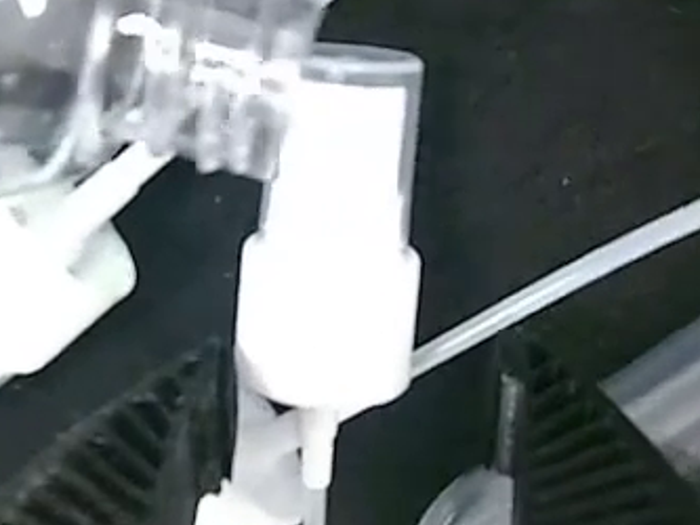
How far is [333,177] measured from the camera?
0.345 ft

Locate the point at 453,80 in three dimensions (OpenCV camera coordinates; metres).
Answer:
(0.013, -0.023, 0.123)

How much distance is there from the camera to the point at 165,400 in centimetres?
11.9

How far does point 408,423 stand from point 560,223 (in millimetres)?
42

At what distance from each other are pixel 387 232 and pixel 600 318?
0.05 meters

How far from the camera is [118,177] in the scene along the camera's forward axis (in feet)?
0.38

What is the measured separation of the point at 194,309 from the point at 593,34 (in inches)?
2.79

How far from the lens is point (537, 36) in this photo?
12.1 cm

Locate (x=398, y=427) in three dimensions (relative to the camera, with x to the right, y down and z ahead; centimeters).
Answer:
(0.8, 2.6, 15.4)

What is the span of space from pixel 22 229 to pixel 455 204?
5.7cm

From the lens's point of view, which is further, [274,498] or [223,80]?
[274,498]

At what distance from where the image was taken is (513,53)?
0.399 feet

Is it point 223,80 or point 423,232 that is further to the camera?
point 423,232

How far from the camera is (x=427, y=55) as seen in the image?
121 millimetres

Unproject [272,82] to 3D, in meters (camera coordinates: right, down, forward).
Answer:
(-0.007, -0.016, 0.085)

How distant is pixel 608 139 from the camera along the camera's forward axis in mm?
127

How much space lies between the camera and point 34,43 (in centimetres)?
8.1

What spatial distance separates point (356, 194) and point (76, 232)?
0.117 ft

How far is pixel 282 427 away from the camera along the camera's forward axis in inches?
5.67

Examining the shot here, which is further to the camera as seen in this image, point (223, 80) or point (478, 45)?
point (478, 45)

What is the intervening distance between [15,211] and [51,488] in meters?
0.03
